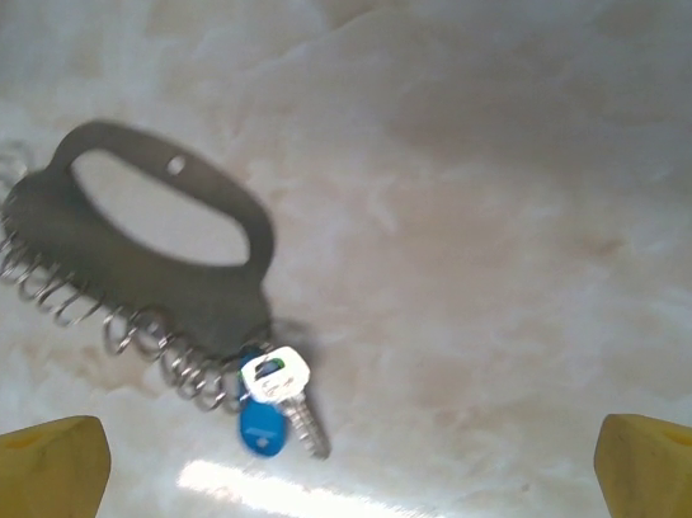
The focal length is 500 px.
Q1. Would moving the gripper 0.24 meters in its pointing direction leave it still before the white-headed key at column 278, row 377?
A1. no

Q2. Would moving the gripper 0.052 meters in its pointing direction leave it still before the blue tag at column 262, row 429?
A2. yes

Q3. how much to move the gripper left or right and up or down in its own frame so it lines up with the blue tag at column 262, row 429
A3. The alignment correction needed for the blue tag at column 262, row 429 in the gripper's frame is 3.8 centimeters to the left and 9.0 centimeters down.

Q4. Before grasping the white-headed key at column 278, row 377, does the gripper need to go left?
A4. yes

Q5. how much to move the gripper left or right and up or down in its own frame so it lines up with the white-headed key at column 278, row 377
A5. Move 3.0 centimeters to the left and 6.7 centimeters down.

